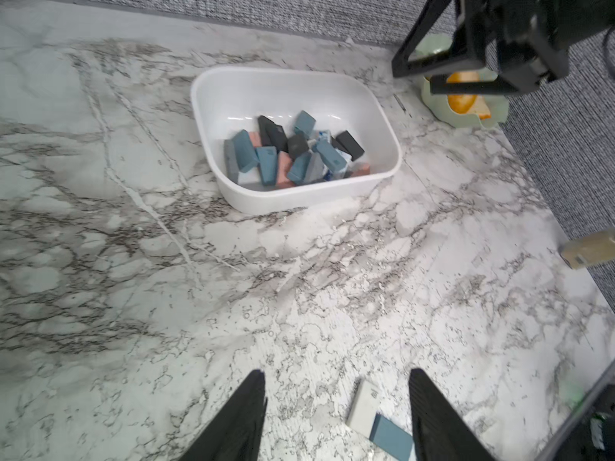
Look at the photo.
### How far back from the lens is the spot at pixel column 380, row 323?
Its depth is about 30.5 centimeters.

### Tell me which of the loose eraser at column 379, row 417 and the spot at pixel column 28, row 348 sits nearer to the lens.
I'd say the spot at pixel column 28, row 348.

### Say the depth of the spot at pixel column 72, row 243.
I'd say 25.5 centimeters.

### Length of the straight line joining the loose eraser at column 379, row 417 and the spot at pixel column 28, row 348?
Best guess: 30.6 centimeters.

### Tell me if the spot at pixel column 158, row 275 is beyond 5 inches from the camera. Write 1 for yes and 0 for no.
1

